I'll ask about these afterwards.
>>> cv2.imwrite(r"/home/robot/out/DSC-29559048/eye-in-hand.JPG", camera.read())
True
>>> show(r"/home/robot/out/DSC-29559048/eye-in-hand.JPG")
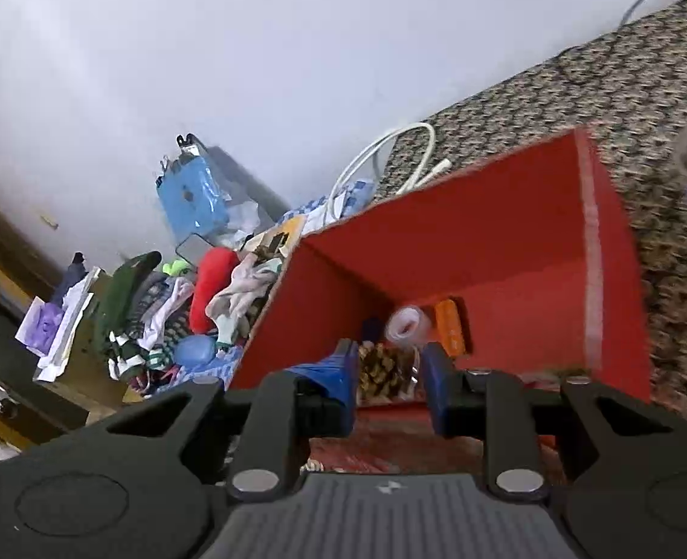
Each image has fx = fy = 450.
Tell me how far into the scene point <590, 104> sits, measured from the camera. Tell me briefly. 452 mm or so.
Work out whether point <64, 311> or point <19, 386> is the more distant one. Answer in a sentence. I'd go with point <19, 386>.
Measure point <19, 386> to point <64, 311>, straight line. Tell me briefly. ~2895 mm
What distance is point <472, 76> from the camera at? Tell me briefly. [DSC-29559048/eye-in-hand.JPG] Close to 657 mm.
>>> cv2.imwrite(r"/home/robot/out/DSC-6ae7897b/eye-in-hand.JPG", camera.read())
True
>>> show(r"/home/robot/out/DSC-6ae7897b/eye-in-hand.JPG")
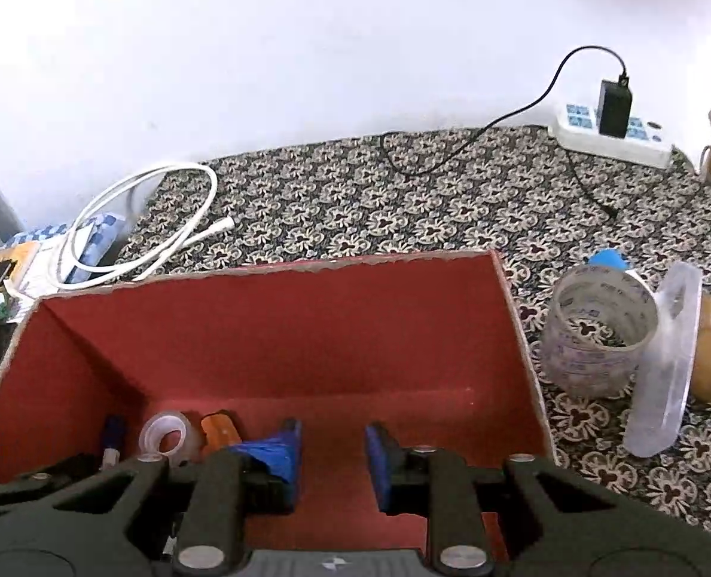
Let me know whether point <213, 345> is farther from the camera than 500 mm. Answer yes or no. no
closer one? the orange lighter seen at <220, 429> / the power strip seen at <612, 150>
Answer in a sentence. I'd say the orange lighter.
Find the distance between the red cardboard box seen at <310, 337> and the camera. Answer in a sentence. I'd say 274 mm.
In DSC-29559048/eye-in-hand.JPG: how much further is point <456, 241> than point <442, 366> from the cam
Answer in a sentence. The gap is 275 mm.
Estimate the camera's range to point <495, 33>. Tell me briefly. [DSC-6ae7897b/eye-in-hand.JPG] About 491 mm.
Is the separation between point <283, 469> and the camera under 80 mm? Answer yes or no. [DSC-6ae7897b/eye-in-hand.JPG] no
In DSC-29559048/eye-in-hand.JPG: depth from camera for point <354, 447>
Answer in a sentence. The depth is 280 mm.
